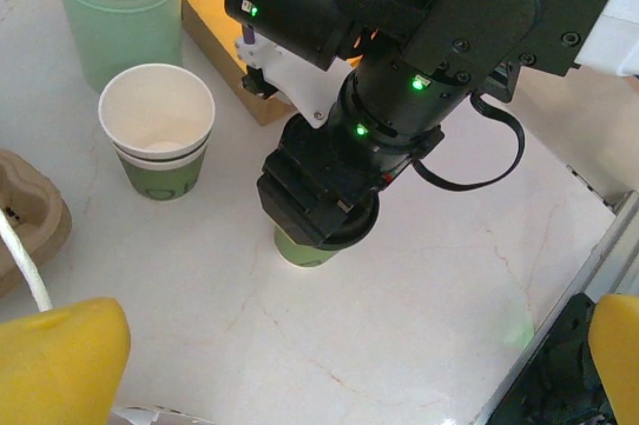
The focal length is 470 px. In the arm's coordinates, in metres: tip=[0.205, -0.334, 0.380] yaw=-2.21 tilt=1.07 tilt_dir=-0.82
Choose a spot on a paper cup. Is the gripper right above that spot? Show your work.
Paper cup: pixel (157, 111)
Where the gripper would land: (225, 424)
Gap right in the picture ≈ -0.102 m
Gap up in the picture ≈ 0.247 m
Picture right, in the arm's axes = (cos(yaw), sin(yaw)) = (cos(-2.21), sin(-2.21)) = (-0.597, -0.803)
Picture up, in the arm's axes = (-sin(yaw), cos(yaw)) = (0.803, -0.597)
Move = gap right · picture right + gap up · picture up = -0.102 · (-0.597, -0.803) + 0.247 · (0.803, -0.597) = (0.259, -0.066) m
Goal = tip + move = (0.205, -0.334) + (0.259, -0.066) = (0.464, -0.400) m
Distance to move = √(0.259² + (-0.066)²) = 0.267 m
Lined up (within 0.02 m)? 0.267 ≥ 0.02, so no
